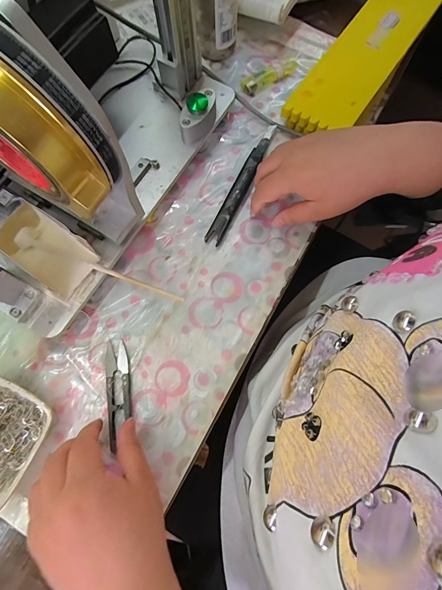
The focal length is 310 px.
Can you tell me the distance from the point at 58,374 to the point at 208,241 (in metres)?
0.201

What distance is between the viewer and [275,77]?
0.395m

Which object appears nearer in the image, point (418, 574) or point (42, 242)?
point (418, 574)

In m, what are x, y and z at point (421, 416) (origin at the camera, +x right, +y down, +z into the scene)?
(0.104, 0.063, 0.161)

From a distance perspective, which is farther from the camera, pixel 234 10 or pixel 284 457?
pixel 234 10

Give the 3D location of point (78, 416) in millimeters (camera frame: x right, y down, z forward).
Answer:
(-134, 114, 293)

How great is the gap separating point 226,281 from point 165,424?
0.151 m

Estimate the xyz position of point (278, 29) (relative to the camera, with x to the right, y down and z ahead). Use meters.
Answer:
(0.077, -0.354, 0.416)

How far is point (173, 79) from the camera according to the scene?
345 mm

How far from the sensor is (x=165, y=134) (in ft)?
1.176

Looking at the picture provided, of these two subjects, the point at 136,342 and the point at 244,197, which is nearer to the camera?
the point at 136,342

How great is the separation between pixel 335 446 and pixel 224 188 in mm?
286

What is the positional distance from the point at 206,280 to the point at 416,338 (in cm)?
20.3

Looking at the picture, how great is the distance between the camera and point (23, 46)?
0.154 m

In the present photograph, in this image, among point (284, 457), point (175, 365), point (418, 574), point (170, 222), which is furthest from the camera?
point (170, 222)

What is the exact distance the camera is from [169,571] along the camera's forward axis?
0.702 ft

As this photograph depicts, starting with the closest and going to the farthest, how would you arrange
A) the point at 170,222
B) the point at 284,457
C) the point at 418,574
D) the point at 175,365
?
1. the point at 418,574
2. the point at 284,457
3. the point at 175,365
4. the point at 170,222

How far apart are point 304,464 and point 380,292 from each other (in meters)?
0.125

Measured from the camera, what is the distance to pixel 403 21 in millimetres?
424

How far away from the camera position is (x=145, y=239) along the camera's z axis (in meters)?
0.343

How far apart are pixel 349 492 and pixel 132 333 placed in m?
0.229

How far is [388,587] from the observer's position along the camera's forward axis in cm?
12.2

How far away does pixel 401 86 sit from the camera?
0.768 meters
